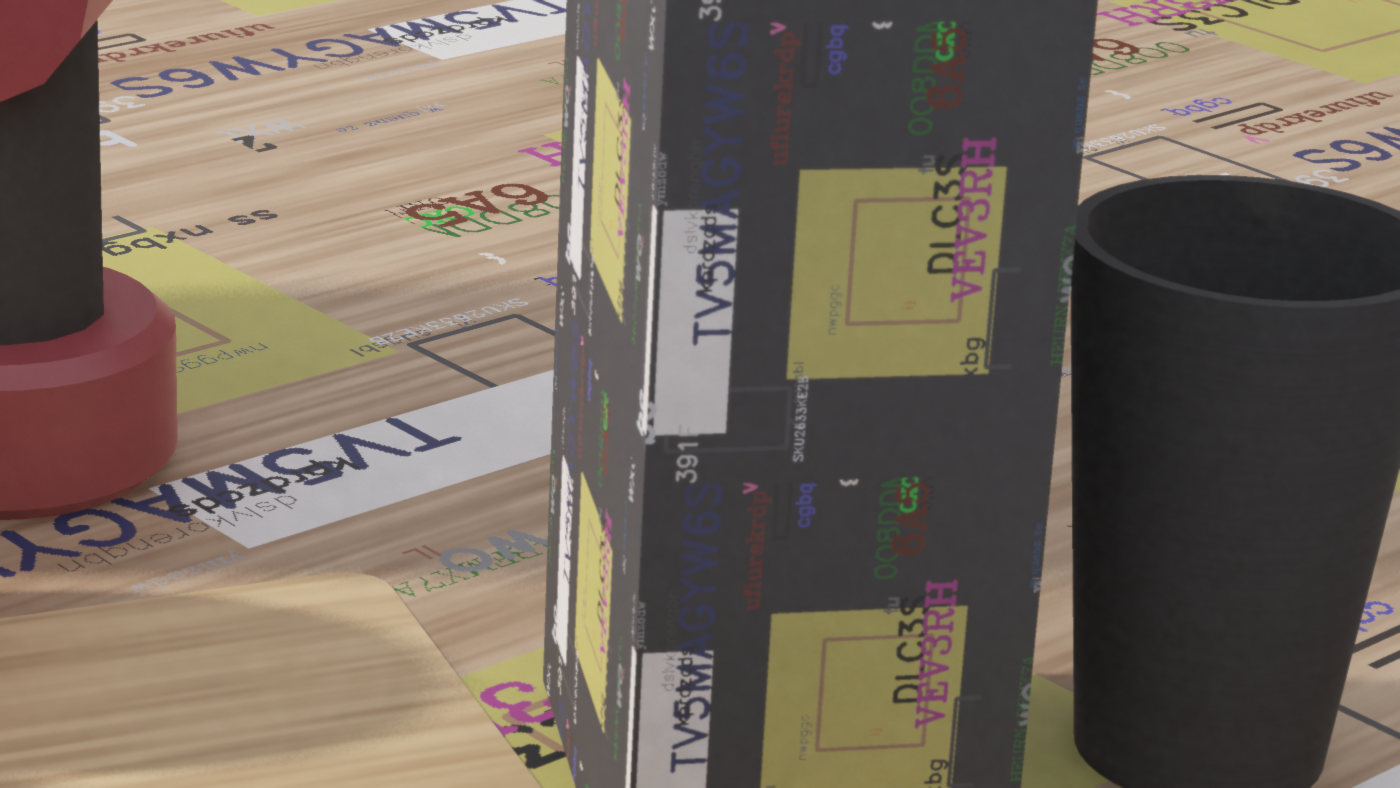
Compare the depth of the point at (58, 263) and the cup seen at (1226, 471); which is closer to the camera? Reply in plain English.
Of the two, the point at (58, 263) and the cup seen at (1226, 471), the one nearest the camera is the cup seen at (1226, 471).
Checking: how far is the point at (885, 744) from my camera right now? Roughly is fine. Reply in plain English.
The point at (885, 744) lies at roughly 56 cm from the camera.
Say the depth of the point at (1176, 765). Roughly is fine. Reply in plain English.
The depth at the point at (1176, 765) is 62 cm.
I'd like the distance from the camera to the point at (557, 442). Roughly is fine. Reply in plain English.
Seen from the camera, the point at (557, 442) lies at a depth of 62 cm.
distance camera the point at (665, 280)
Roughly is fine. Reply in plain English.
The camera is separated from the point at (665, 280) by 52 cm.
